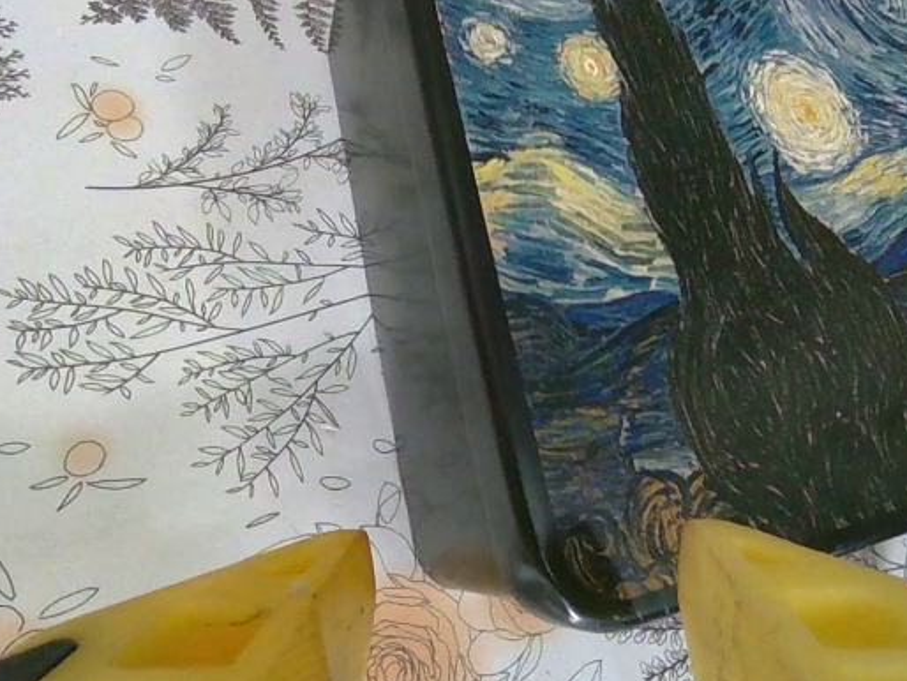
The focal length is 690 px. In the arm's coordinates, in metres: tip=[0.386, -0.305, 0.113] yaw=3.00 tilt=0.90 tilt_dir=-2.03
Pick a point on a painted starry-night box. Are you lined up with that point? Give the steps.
Painted starry-night box: at (713, 161)
Spot straight below the gripper: (503, 562)
Error right in the image ≈ 0.043 m
Error up in the image ≈ 0.077 m
Image right, in the arm's axes = (cos(yaw), sin(yaw)) = (cos(3.00), sin(3.00)) = (-0.990, 0.141)
Image up, in the arm's axes = (-sin(yaw), cos(yaw)) = (-0.141, -0.990)
Move = error right · image right + error up · image up = 0.043 · (-0.990, 0.141) + 0.077 · (-0.141, -0.990) = (-0.053, -0.070) m
Target = tip + move = (0.386, -0.305) + (-0.053, -0.070) = (0.333, -0.375) m
Distance to move = √((-0.053)² + (-0.070)²) = 0.088 m
Lined up (within 0.02 m)? 0.088 ≥ 0.02, so no
